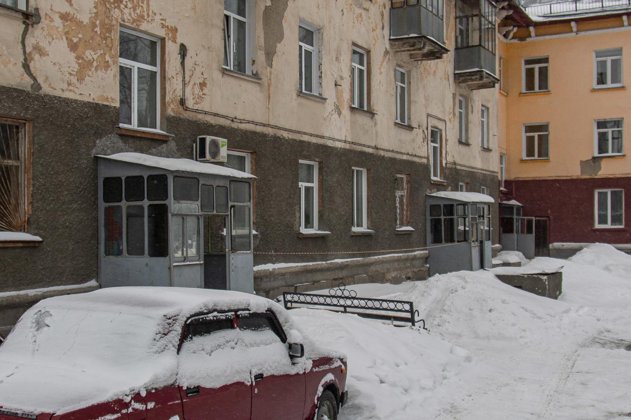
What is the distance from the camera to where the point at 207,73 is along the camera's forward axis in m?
13.7

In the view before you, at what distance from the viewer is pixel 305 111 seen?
1710 cm

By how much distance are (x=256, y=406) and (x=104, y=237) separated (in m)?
6.33

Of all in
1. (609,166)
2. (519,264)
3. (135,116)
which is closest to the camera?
(135,116)

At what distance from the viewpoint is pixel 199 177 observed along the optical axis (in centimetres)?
1175

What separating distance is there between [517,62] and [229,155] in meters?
25.4

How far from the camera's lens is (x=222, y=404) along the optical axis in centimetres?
519

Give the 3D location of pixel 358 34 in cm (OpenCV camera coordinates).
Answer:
(111, -457, 1983)

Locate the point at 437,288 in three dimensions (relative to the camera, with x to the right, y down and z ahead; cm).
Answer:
(245, 159, 1553)

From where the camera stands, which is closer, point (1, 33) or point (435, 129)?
point (1, 33)

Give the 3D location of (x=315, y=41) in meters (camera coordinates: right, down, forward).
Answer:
(-0.01, -3.99, 18.04)

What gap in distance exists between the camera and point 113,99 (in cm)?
1142

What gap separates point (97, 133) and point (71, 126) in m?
0.50

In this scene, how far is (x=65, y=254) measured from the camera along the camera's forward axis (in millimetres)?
10613

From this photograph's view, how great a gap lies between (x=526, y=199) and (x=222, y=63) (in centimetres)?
2513

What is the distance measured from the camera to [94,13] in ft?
36.6

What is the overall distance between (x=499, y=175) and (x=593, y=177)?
4789 millimetres

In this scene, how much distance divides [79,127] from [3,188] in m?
1.44

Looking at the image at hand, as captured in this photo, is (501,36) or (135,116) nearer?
(135,116)

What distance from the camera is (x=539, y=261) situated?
25.0m

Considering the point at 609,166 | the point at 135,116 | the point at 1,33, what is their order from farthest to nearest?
the point at 609,166 > the point at 135,116 > the point at 1,33

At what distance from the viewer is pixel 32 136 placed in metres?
10.1

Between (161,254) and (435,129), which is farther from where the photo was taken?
(435,129)
